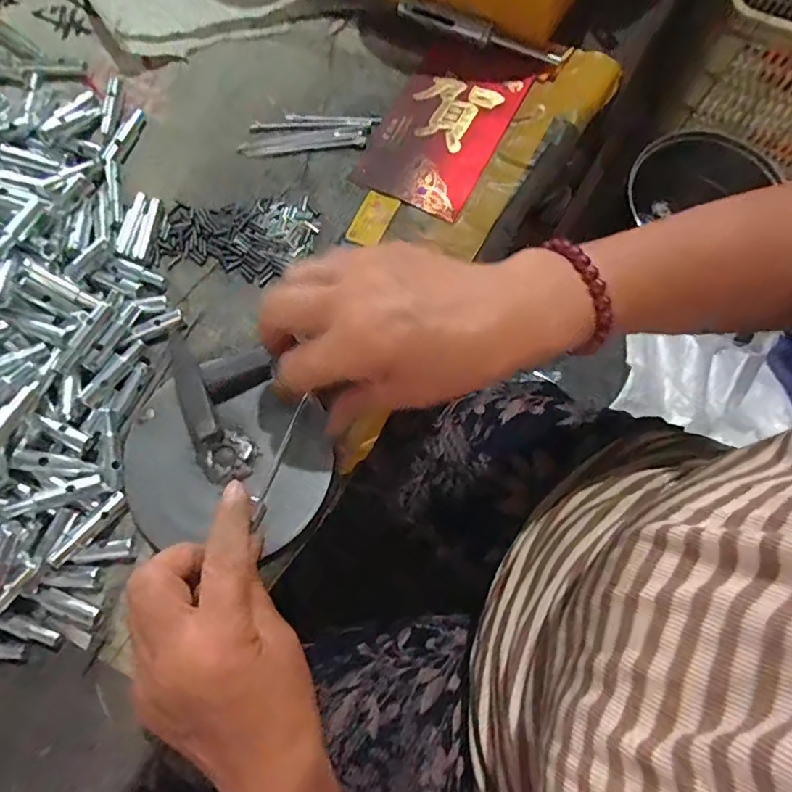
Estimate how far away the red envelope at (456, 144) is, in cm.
41.2
